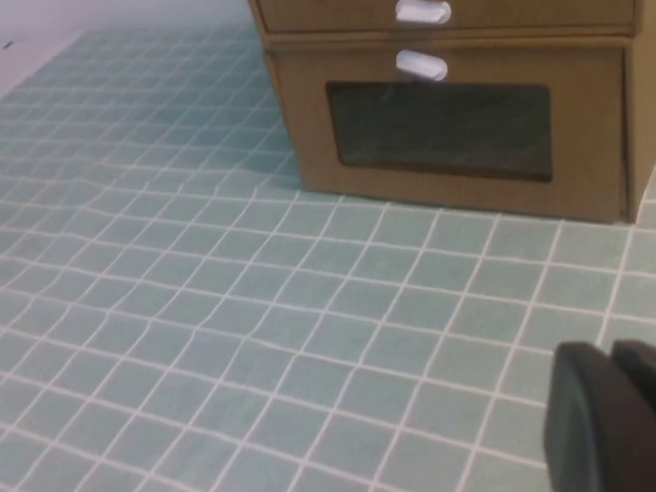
- real distance the point at 184,423 to the point at 368,205: 25 cm.
- spatial distance the point at 368,440 to the point at 350,145: 27 cm.
- distance camera to the point at 350,145: 63 cm.
- direct distance the point at 20,88–the point at 615,218: 91 cm.
- sensor-to-point at 615,218 distance: 54 cm.
- distance camera to the point at 20,88: 111 cm.
- estimated depth of the point at 184,423: 50 cm.
